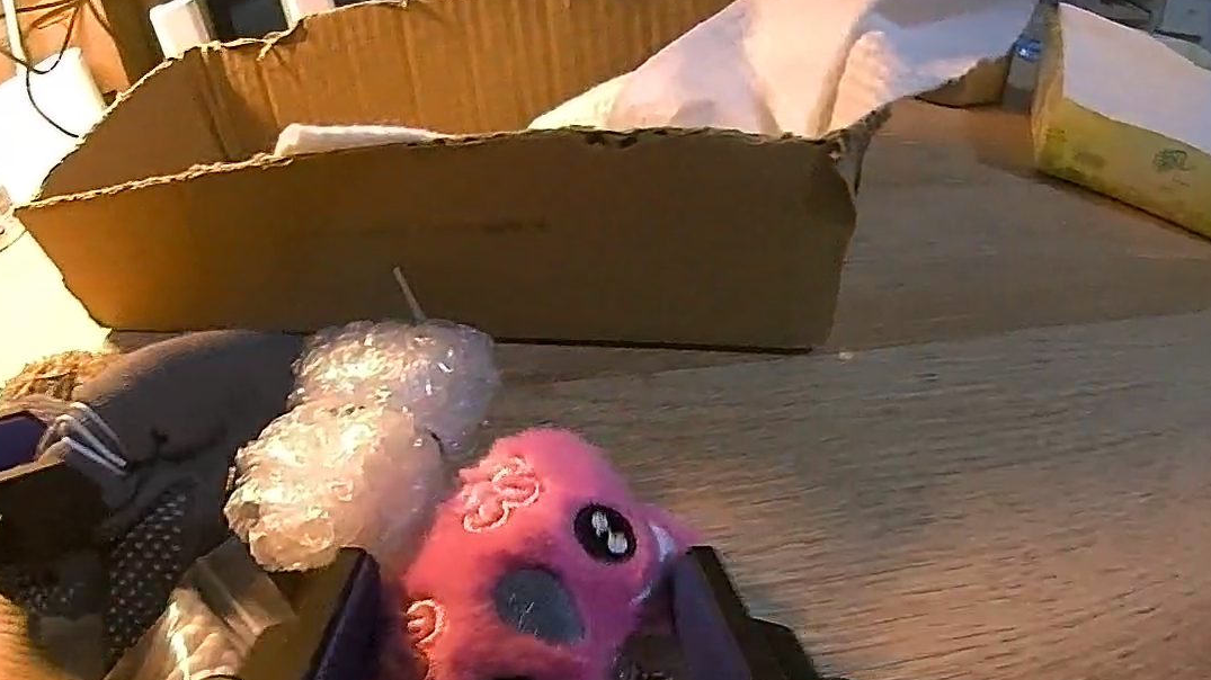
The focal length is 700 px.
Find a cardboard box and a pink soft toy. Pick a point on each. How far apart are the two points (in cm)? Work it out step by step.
Cardboard box: at (174, 220), depth ≈ 17.3 cm
Pink soft toy: at (524, 590), depth ≈ 10.4 cm
Gap across the image ≈ 12.4 cm
Depth gap = 17.3 − 10.4 = 6.9 cm
Straight-line distance = √(gap across the image² + depth gap²) = √(12.4² + 6.9²) = 14.2 cm
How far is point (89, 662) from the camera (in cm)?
14.2
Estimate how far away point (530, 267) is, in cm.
16.8
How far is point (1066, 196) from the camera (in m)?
0.203
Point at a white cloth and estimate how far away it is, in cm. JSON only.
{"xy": [806, 52], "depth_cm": 15.2}
